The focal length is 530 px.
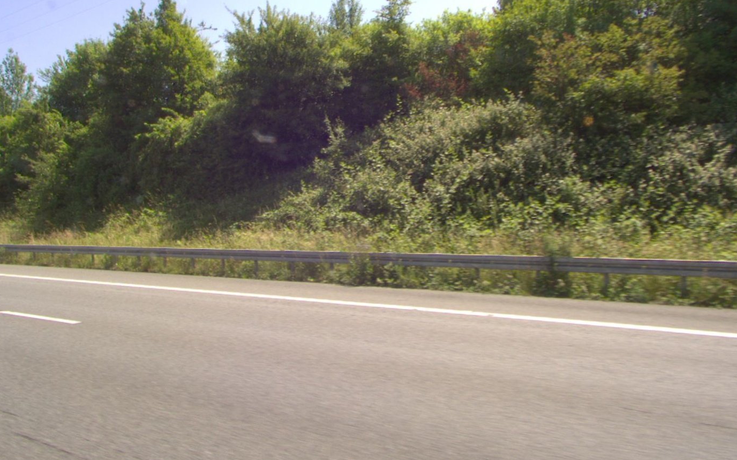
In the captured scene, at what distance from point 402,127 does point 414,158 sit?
223cm

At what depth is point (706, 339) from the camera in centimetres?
737

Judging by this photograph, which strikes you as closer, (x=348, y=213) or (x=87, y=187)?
(x=348, y=213)

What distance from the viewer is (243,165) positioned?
24.2 m

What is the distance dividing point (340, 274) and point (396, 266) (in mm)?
1529

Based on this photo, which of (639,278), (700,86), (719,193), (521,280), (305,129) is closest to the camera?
(639,278)

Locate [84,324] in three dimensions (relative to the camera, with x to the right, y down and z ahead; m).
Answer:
(-4.33, 1.39, 7.63)

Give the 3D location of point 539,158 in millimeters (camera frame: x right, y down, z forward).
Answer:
(5172, -2116, 16707)

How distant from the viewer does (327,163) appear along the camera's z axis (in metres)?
21.7

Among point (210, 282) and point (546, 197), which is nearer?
point (210, 282)

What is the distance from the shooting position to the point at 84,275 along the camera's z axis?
612 inches

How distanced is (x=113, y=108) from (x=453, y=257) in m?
23.7

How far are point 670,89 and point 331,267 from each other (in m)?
11.2

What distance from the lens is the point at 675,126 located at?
15689mm

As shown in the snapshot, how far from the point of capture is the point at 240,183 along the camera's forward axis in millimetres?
24011

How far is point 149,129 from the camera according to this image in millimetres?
27056

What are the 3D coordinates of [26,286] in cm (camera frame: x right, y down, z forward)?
(-851, 137, 1231)

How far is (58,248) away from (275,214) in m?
9.05

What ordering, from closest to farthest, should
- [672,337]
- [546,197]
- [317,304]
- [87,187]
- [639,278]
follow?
[672,337], [317,304], [639,278], [546,197], [87,187]

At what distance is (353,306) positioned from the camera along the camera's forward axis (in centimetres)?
962

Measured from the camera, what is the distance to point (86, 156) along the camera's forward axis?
2592 centimetres

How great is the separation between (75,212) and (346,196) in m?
16.0

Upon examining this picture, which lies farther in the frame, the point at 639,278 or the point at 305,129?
the point at 305,129
